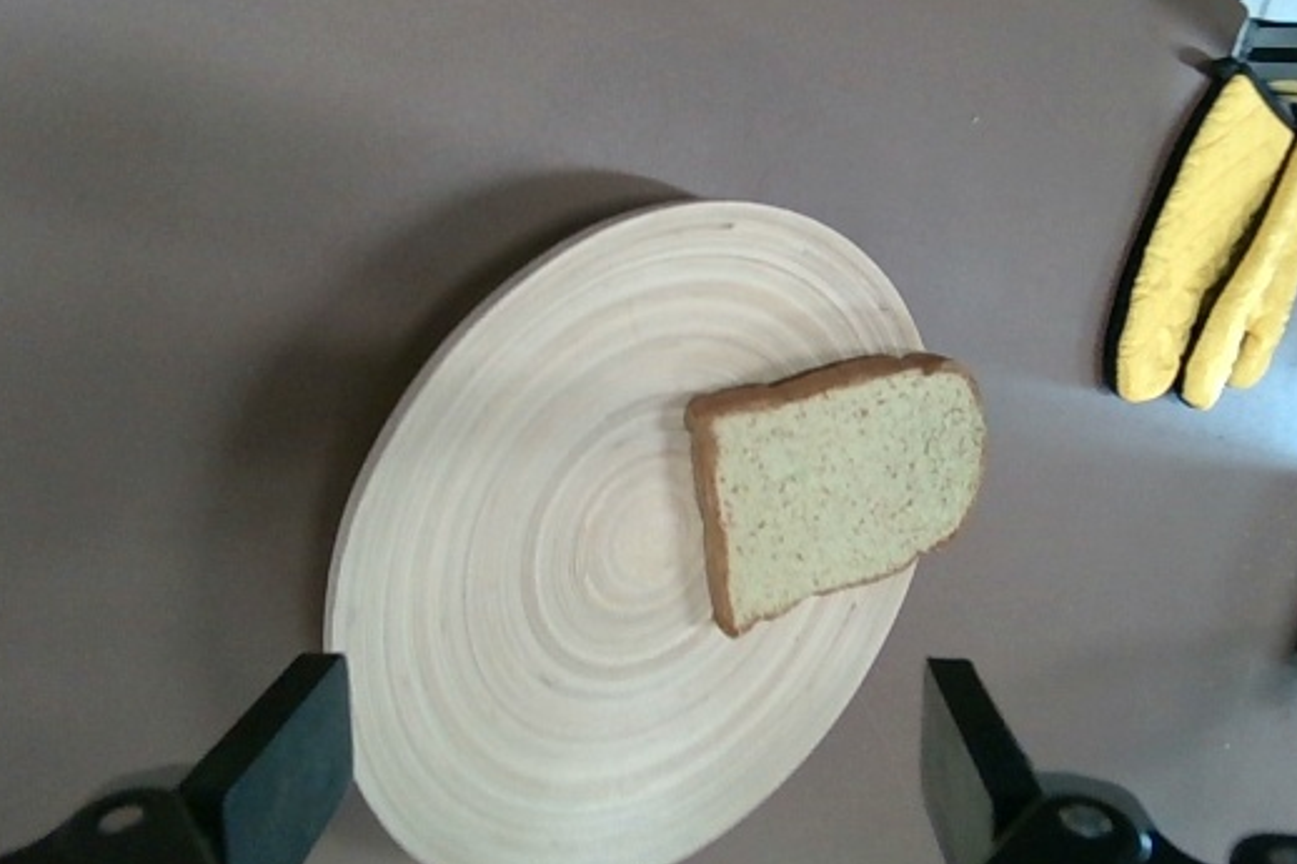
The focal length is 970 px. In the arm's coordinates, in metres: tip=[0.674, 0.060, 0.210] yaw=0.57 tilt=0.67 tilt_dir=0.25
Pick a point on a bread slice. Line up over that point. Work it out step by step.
Bread slice: pixel (835, 474)
Spot straight below the gripper: (286, 401)
Gap right in the picture ≈ 0.220 m
Gap up in the picture ≈ -0.075 m
Picture right, in the arm's axes = (cos(yaw), sin(yaw)) = (cos(0.57), sin(0.57)) = (0.842, 0.540)
Picture up, in the arm's axes = (-sin(yaw), cos(yaw)) = (-0.540, 0.842)
Move = gap right · picture right + gap up · picture up = 0.220 · (0.842, 0.540) + (-0.075) · (-0.540, 0.842) = (0.226, 0.056) m
Target = tip + move = (0.674, 0.060) + (0.226, 0.056) = (0.900, 0.116) m
Distance to move = √(0.226² + 0.056²) = 0.233 m
Lined up before moving (within 0.02 m)? 0.233 ≥ 0.02, so no
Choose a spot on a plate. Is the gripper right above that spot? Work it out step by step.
Plate: pixel (564, 727)
Spot straight below the gripper: (286, 401)
Gap right in the picture ≈ 0.091 m
Gap up in the picture ≈ -0.168 m
Picture right, in the arm's axes = (cos(yaw), sin(yaw)) = (cos(0.57), sin(0.57)) = (0.842, 0.540)
Picture up, in the arm's axes = (-sin(yaw), cos(yaw)) = (-0.540, 0.842)
Move = gap right · picture right + gap up · picture up = 0.091 · (0.842, 0.540) + (-0.168) · (-0.540, 0.842) = (0.167, -0.092) m
Target = tip + move = (0.674, 0.060) + (0.167, -0.092) = (0.841, -0.032) m
Distance to move = √(0.167² + (-0.092)²) = 0.191 m
Lined up (within 0.02 m)? 0.191 ≥ 0.02, so no
